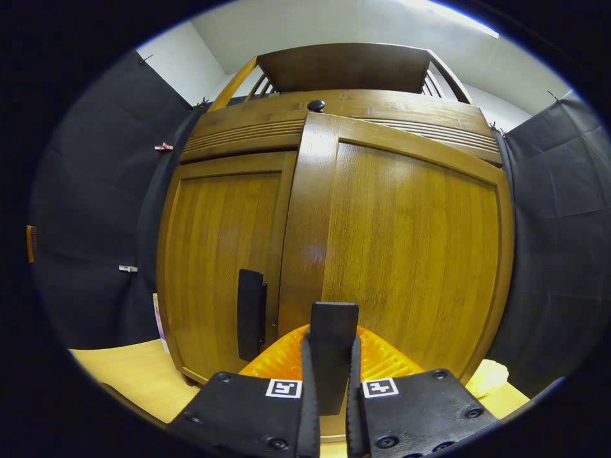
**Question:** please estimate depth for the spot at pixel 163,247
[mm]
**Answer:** 299 mm, roughly.

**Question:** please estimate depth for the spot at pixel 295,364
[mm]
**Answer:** 83 mm, roughly.

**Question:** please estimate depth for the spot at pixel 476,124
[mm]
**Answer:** 195 mm, roughly.

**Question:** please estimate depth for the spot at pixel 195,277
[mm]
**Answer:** 276 mm, roughly.

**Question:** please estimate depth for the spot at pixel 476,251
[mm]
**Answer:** 163 mm, roughly.

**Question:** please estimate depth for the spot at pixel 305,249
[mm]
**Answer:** 166 mm, roughly.

